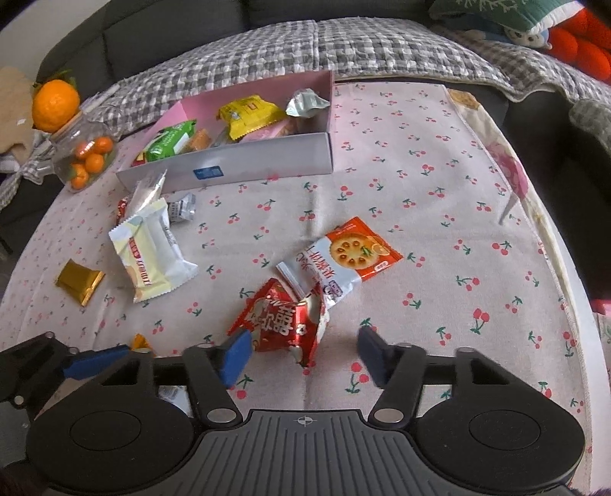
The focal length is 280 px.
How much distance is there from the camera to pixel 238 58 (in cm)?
38.8

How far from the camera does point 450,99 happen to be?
1.036ft

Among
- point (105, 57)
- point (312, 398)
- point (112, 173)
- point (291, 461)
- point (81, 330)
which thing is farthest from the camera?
point (105, 57)

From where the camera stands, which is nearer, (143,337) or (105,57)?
(143,337)

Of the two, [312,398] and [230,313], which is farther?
[230,313]

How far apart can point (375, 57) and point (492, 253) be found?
0.358 meters

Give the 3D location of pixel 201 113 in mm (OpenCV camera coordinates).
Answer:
(-168, -243, 392)

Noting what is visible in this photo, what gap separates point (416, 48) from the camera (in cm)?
34.0

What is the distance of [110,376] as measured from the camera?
0.061 m

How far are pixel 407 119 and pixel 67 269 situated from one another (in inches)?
17.71

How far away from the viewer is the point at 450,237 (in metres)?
0.195

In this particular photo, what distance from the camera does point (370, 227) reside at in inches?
8.38

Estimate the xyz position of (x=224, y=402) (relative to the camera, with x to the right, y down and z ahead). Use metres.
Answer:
(-0.020, 0.034, 0.062)

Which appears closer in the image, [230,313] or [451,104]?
[230,313]

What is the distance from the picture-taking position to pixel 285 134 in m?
0.286

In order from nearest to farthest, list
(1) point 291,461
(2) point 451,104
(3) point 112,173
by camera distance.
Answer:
(1) point 291,461 < (2) point 451,104 < (3) point 112,173

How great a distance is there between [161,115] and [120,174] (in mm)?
207

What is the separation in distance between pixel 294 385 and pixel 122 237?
0.195 metres

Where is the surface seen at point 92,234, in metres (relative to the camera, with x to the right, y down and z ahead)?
(-0.277, -0.037, 0.294)

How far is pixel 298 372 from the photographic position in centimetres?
16.0

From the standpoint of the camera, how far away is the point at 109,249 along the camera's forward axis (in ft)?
0.871

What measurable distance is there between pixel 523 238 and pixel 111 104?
784mm

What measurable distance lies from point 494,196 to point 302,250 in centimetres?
17.9
